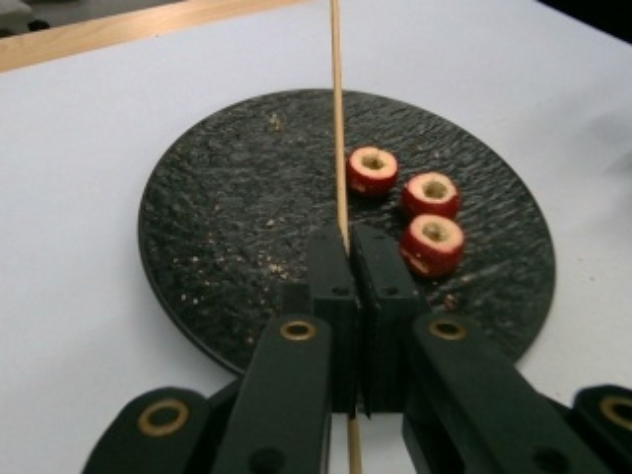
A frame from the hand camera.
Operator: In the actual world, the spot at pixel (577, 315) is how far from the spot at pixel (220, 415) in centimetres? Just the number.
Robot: 21.8
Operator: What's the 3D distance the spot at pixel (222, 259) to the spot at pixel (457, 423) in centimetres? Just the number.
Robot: 15.9
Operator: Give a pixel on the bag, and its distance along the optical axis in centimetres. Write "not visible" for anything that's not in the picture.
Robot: not visible
